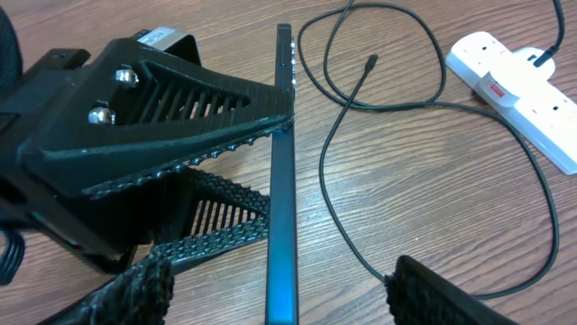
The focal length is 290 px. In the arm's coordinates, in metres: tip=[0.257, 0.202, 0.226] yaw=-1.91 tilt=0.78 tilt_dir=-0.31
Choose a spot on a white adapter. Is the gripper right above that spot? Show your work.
White adapter: pixel (498, 71)
Where the gripper would land: (285, 268)
Offset right in the image ~ 0.234 m
Offset up in the image ~ 0.212 m
Image right, in the arm's axes = (cos(yaw), sin(yaw)) = (cos(-1.91), sin(-1.91)) = (-0.333, -0.943)
Image up, in the arm's axes = (-sin(yaw), cos(yaw)) = (0.943, -0.333)
Move = offset right * image right + offset up * image up = 0.234 * (-0.333, -0.943) + 0.212 * (0.943, -0.333) = (0.122, -0.291) m
New position = tip + move = (0.257, 0.202) + (0.122, -0.291) = (0.379, -0.089) m
Length of the move = sqrt(0.122**2 + (-0.291)**2) = 0.316 m
Lined up (within 0.02 m)? 0.316 >= 0.02, so no
